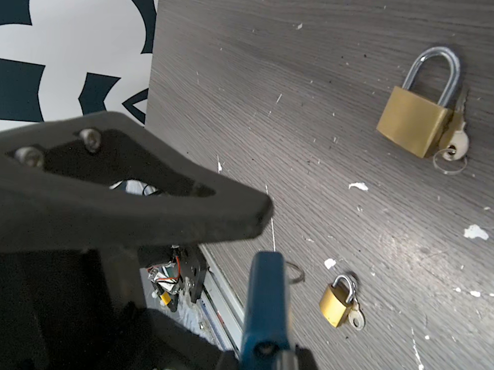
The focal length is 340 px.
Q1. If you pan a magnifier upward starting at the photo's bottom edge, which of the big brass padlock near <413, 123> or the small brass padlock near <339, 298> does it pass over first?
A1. The small brass padlock

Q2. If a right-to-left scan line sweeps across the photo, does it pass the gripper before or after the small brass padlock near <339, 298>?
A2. After

